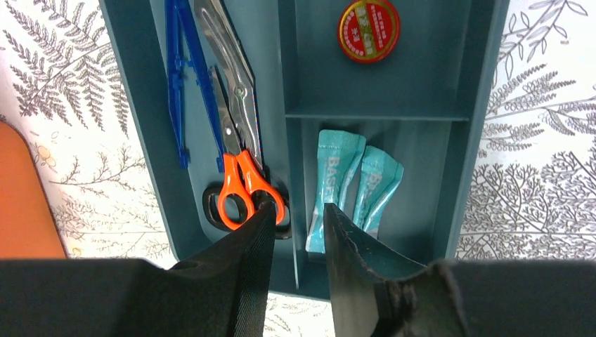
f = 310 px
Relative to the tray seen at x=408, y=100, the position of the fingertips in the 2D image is lower.
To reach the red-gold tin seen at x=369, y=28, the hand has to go right.
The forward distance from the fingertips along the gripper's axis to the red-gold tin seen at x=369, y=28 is 4.3 centimeters.
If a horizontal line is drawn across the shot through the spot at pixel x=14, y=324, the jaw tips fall above it.
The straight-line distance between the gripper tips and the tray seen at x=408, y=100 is 7.3 centimeters.
